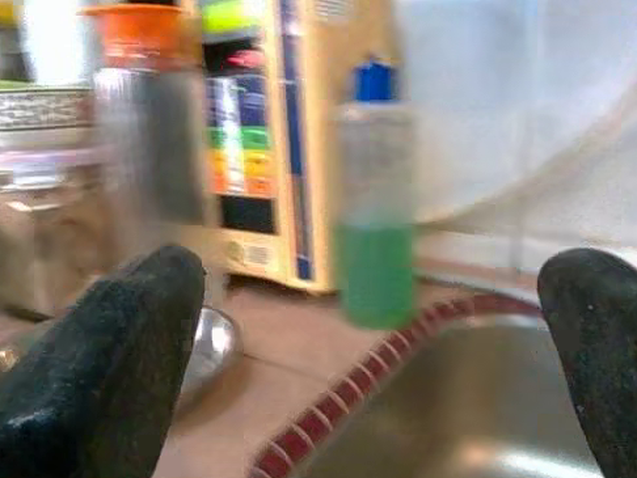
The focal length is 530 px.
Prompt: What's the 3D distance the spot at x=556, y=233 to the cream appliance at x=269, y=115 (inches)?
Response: About 11.5 in, straight-line.

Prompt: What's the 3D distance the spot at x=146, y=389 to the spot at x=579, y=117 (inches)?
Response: About 19.1 in, straight-line.

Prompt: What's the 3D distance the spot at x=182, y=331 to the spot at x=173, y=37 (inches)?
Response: About 15.1 in, straight-line.

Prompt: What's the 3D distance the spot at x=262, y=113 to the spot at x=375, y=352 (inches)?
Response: About 8.3 in, straight-line.

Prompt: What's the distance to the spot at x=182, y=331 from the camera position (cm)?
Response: 8.9 cm from the camera.

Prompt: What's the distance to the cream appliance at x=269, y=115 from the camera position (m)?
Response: 0.424 m from the camera.

